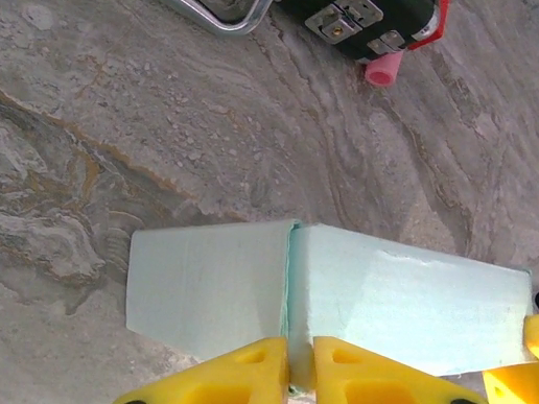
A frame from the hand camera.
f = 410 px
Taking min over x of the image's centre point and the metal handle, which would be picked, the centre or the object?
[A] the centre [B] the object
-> B
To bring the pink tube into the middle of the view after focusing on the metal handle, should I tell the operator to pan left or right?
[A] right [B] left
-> A
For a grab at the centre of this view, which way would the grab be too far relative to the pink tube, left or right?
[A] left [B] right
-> A
